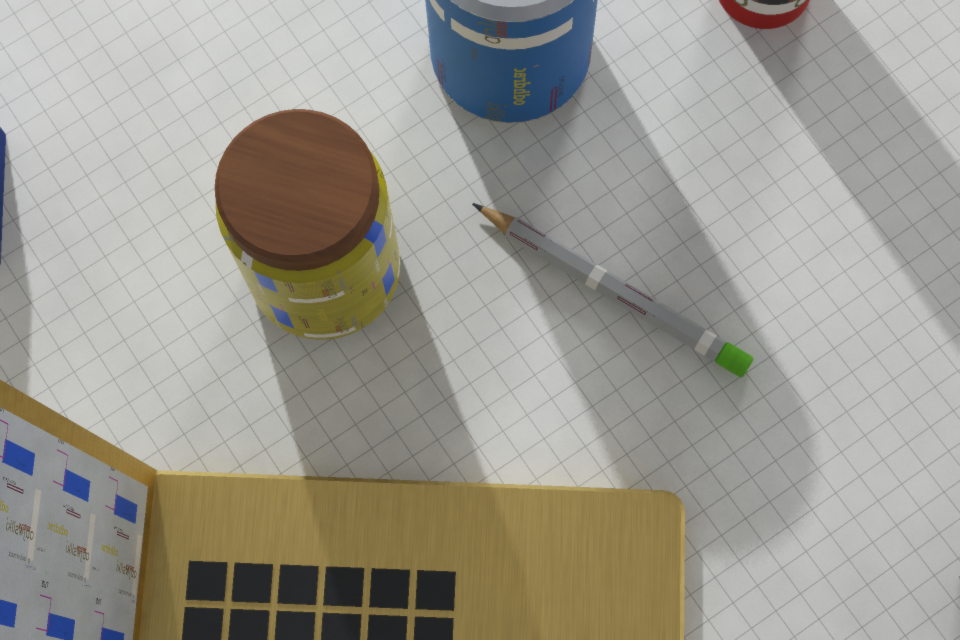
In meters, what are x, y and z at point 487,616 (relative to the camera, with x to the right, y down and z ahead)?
(0.003, 0.122, 0.667)

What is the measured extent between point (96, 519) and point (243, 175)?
0.143 m

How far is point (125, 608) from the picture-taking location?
0.650 meters

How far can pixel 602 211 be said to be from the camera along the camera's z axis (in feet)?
2.387

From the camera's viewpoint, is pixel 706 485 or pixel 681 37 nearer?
pixel 706 485

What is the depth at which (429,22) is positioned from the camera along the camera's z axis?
694mm

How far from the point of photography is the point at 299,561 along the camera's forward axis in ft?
2.211

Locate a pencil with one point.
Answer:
[620, 292]

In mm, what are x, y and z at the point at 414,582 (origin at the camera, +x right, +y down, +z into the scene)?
(-27, 109, 671)

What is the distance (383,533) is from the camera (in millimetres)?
677

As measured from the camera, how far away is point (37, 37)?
29.72 inches

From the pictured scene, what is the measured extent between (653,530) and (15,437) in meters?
0.267

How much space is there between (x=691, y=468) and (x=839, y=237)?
12.5cm

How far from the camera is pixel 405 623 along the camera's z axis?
66.5 centimetres

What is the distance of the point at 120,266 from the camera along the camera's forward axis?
72.3cm

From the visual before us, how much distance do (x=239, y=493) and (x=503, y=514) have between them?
111 mm

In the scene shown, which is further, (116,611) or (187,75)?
(187,75)

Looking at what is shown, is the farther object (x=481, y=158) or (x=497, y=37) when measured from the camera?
(x=481, y=158)
